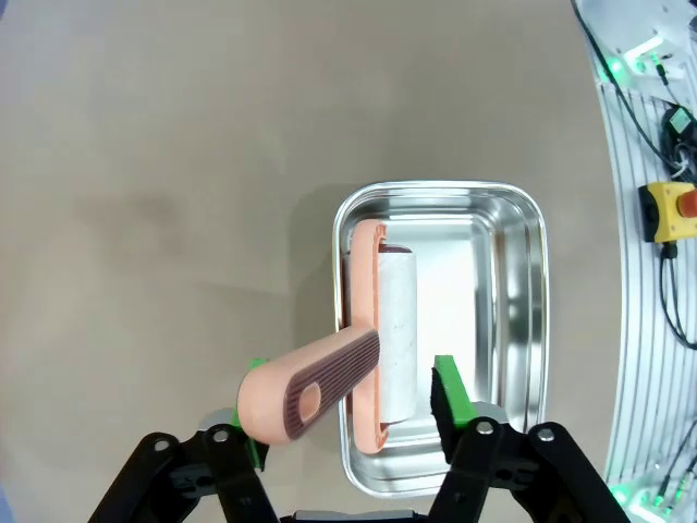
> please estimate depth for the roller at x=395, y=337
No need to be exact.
218mm
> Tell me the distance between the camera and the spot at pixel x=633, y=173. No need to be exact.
441mm
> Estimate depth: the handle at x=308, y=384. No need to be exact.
117mm
